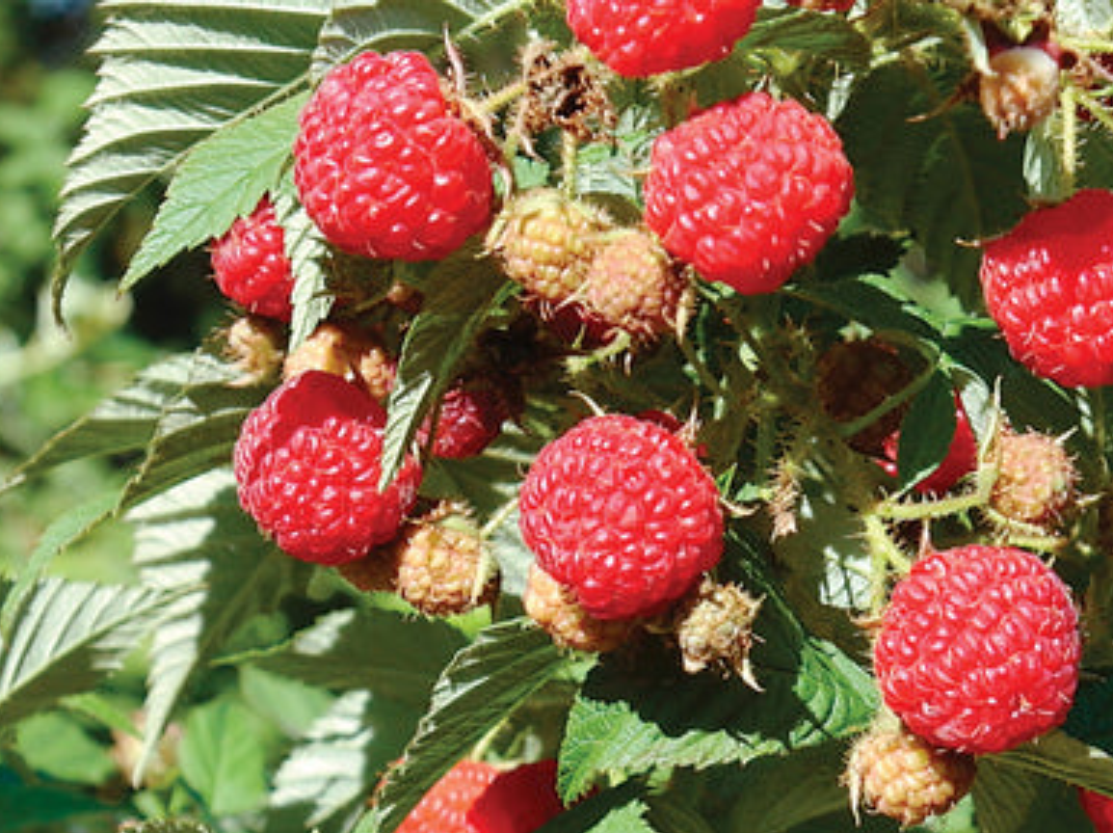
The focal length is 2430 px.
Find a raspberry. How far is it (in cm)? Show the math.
Pixel: (391, 160)
Endpoints: (336, 67), (446, 255)
Size in the image = sqrt((446 - 336)^2 + (255 - 67)^2) = 218 px
Actual size ≈ 2.2 cm
Depth = focal length * actual size / size in the image = 2430 * 2.2 / 218 = 24.5 cm
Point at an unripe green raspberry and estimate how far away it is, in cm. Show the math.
Pixel: (906, 776)
Endpoints: (845, 767), (972, 785)
Size in the image = sqrt((972 - 845)^2 + (785 - 767)^2) = 128 px
Actual size ≈ 1.3 cm
Depth = focal length * actual size / size in the image = 2430 * 1.3 / 128 = 24.7 cm
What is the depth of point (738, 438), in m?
0.263
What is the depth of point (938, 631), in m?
0.243
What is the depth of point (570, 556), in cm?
24.0
